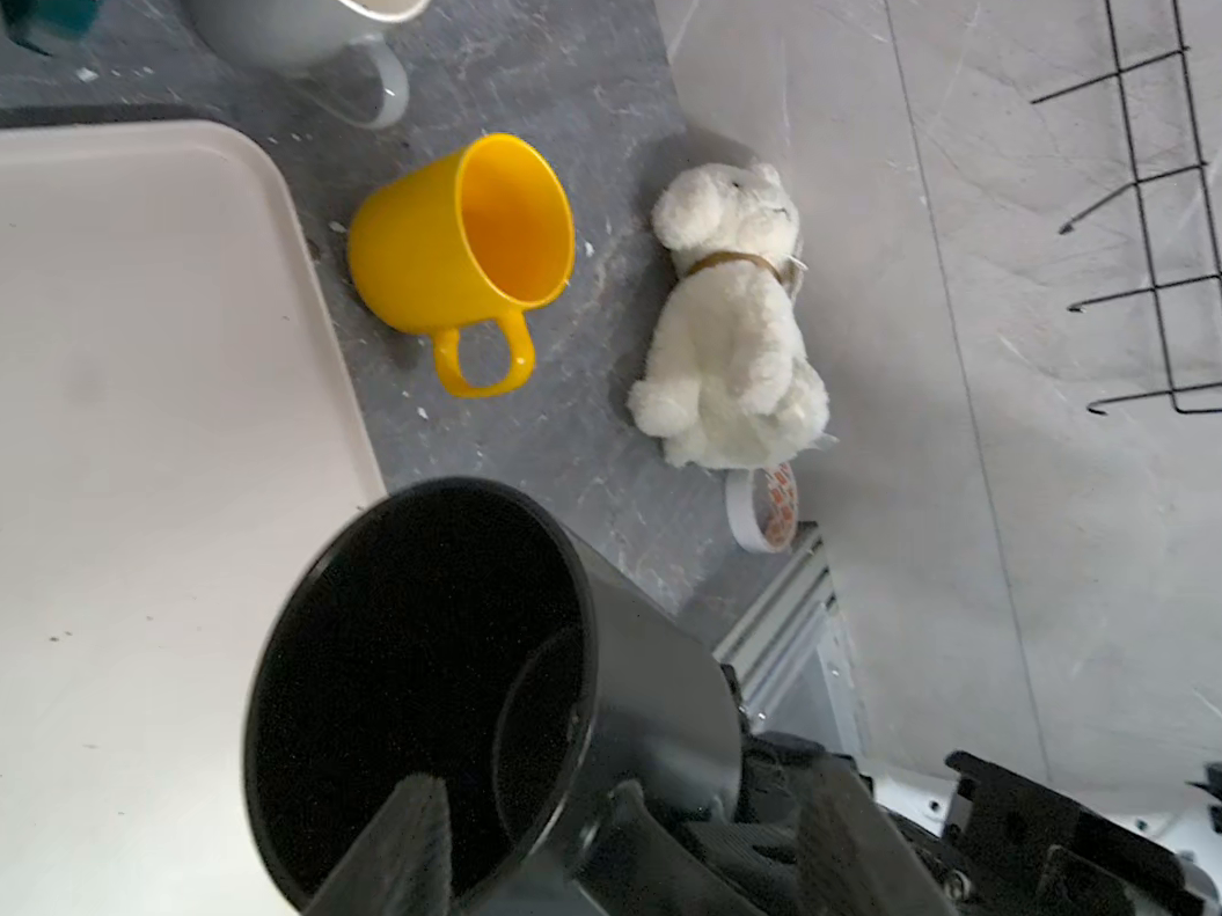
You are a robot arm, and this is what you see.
Question: The yellow mug at (431, 251) width?
Answer: I'd estimate 110 mm.

Question: what is distance of the yellow mug at (431, 251) to the camera
Answer: About 367 mm.

